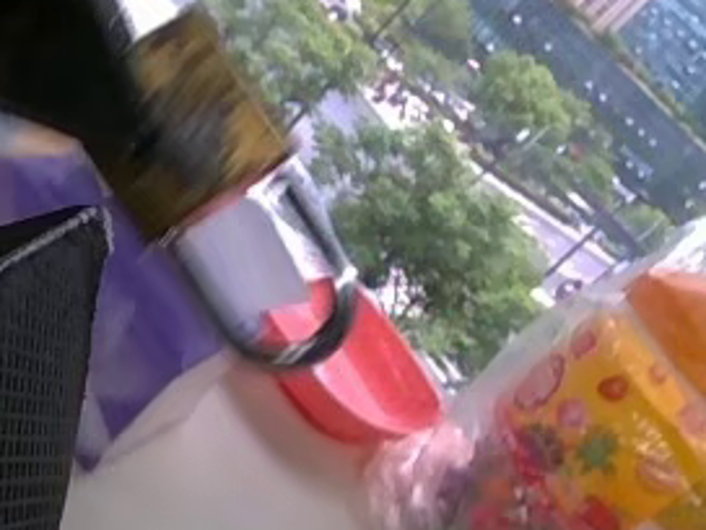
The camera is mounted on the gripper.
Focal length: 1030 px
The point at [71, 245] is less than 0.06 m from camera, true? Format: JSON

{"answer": false}

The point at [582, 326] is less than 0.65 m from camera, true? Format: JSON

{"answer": true}

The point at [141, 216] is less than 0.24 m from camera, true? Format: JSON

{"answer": true}

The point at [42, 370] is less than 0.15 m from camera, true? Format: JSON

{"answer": true}

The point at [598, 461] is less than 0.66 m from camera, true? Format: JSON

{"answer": true}

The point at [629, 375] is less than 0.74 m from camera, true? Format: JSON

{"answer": true}

